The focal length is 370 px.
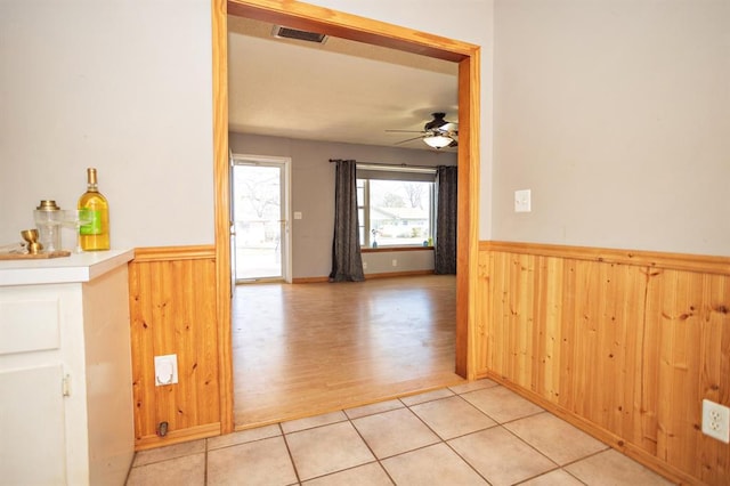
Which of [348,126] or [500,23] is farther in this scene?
[348,126]

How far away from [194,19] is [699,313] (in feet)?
7.66

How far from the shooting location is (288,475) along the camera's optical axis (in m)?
1.46

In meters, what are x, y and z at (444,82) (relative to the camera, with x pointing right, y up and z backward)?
(0.79, 1.61, -3.71)

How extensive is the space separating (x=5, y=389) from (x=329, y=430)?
4.09 feet

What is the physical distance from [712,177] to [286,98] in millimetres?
3799

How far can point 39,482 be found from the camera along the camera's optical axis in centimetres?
95

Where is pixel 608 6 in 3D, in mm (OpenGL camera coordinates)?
(1069, 1039, -1622)

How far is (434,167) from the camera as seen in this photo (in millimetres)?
7285

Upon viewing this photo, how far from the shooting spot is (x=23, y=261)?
104 centimetres

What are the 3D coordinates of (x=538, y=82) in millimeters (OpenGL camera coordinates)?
(931, 858, -1979)

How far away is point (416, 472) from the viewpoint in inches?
58.0

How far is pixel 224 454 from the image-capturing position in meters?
1.60

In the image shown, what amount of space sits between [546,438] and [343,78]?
329 cm

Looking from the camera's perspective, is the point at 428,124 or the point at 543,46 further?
the point at 428,124

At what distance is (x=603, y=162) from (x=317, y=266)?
17.0ft

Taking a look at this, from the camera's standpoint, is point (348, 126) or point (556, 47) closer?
point (556, 47)

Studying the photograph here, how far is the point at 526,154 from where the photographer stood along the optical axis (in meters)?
2.06

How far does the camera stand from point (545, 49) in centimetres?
193

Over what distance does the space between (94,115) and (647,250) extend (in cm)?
232

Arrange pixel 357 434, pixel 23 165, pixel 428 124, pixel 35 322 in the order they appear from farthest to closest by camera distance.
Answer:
pixel 428 124 > pixel 357 434 > pixel 23 165 > pixel 35 322

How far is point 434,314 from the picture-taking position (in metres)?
4.14

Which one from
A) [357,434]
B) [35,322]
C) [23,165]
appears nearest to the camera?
[35,322]
